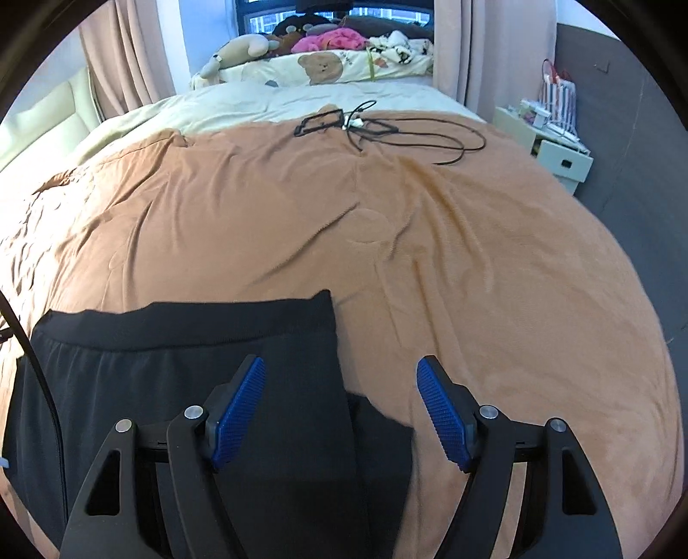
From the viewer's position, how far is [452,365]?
7.80 inches

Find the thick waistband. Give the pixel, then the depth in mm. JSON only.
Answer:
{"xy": [193, 318], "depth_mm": 235}

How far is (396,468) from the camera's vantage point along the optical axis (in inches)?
6.24

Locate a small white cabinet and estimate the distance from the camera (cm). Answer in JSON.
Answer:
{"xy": [546, 145], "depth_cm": 87.3}

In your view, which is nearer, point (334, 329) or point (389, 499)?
point (389, 499)

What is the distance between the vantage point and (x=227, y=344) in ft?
0.72

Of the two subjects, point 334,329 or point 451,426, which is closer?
point 451,426

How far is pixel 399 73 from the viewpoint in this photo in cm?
104.6

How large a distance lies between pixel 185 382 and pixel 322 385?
0.12m

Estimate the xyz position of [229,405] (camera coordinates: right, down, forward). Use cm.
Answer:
(-3.6, 3.7, 7.6)

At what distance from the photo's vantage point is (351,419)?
18.2cm

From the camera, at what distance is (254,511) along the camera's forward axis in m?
0.13

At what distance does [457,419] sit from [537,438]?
3.0 cm

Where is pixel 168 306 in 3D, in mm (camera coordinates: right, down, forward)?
(-187, 17, 245)

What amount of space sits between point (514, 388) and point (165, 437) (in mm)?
236

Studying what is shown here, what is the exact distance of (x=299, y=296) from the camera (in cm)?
24.8

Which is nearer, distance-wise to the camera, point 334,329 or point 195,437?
point 195,437

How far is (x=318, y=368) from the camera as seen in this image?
0.20 meters

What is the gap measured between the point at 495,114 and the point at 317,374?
1.47 metres
